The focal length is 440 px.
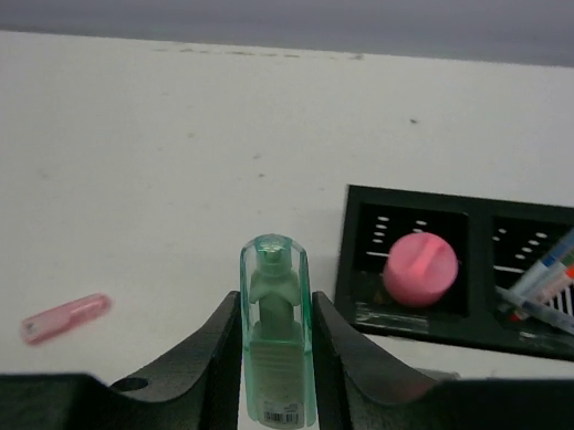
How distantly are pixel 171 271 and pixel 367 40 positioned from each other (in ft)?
1.328

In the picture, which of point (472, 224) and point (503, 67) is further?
point (503, 67)

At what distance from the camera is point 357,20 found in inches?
23.18

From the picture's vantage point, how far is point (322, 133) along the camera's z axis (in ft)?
1.705

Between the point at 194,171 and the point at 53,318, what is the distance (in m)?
0.213

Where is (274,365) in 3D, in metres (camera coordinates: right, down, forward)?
(-0.004, 0.052, 0.146)

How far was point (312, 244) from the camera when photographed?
1.466 ft

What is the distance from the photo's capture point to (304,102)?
54.5 cm

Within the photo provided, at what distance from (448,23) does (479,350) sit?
1.506ft

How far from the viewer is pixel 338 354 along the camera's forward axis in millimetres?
91

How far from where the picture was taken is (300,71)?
0.573 meters

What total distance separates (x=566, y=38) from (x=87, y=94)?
2.030ft

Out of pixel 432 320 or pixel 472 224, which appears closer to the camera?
pixel 432 320

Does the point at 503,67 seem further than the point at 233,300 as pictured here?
Yes

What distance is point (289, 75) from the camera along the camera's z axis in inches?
22.47

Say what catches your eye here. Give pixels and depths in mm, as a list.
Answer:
- mint capsule (275, 346): 144 mm
- black container (417, 322): 270 mm

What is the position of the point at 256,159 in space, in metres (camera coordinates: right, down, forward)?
(-0.036, -0.063, 0.506)

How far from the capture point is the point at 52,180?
0.512 metres
